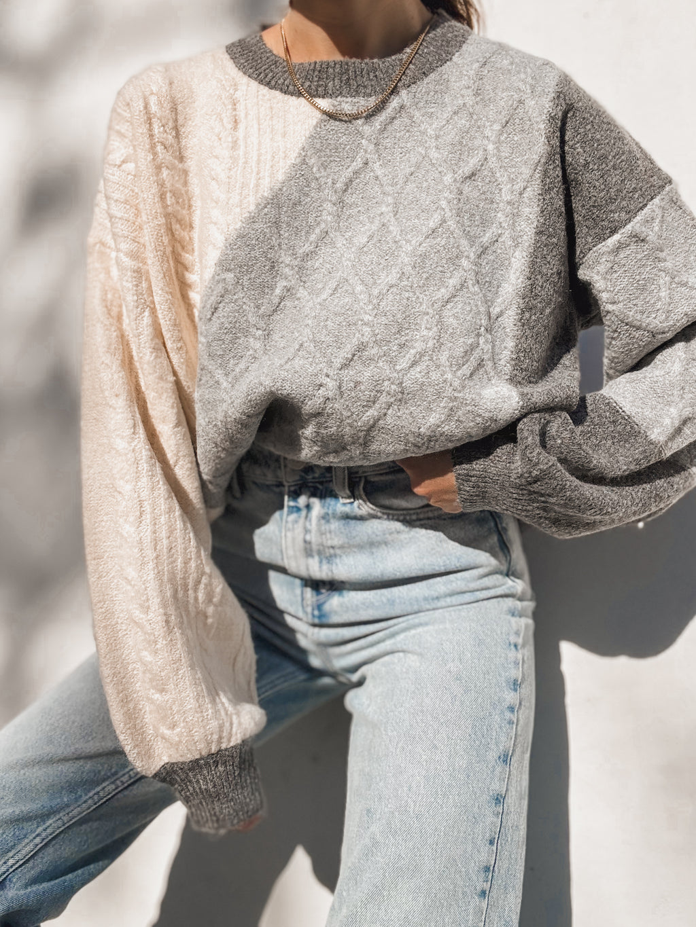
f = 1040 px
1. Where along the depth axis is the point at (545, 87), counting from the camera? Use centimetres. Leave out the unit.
81.8
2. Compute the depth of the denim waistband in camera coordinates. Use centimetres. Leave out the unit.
89.1
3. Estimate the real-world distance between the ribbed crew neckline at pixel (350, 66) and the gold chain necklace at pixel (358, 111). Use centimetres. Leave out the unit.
4.0
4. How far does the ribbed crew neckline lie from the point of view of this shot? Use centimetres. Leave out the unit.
83.6
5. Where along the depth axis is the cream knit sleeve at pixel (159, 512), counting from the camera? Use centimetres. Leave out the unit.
86.0
